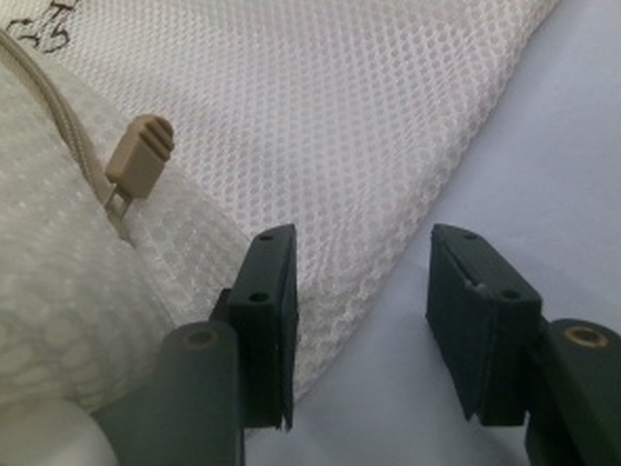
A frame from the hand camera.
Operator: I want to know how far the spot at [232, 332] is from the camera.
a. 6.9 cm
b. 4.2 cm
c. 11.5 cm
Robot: a
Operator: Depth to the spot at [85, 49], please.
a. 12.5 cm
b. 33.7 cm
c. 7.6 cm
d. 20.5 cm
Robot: d
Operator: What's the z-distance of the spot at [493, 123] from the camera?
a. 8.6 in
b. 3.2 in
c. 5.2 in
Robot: c
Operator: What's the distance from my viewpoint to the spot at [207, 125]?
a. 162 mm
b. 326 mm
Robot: a
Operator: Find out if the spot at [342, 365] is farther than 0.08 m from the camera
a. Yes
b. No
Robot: a
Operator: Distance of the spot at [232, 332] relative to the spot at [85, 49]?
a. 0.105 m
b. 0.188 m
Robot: b
